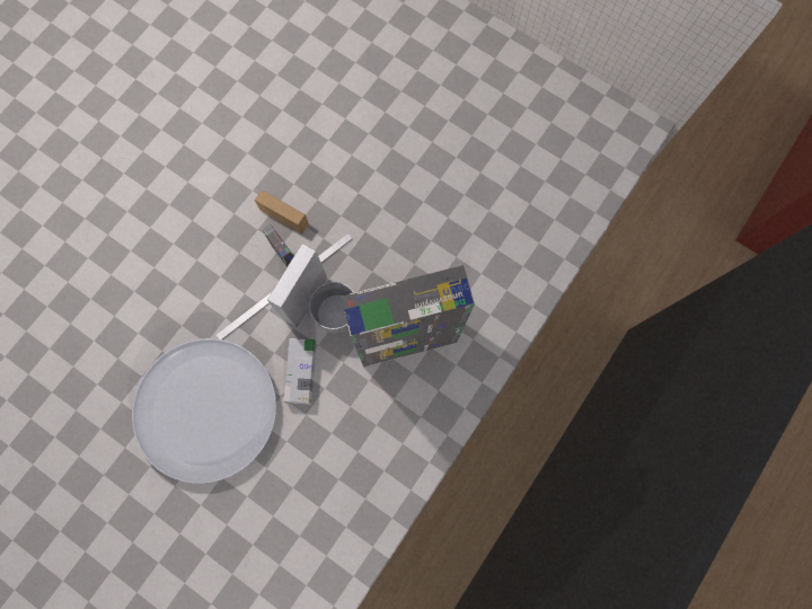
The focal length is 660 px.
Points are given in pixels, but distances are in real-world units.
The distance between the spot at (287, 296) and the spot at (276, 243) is 4.0 inches.
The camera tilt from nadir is 13°.
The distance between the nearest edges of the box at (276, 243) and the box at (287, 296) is 0.9 inches.
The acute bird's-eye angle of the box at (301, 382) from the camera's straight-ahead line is 1°.
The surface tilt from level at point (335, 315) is 0°.
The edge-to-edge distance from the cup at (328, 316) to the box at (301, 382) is 0.7 inches.
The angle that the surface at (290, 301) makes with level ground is 89°.
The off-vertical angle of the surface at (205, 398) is 90°.
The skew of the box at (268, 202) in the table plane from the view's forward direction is 61°.
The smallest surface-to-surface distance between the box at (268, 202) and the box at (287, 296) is 2.3 inches.
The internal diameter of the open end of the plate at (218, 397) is 7.4 inches.
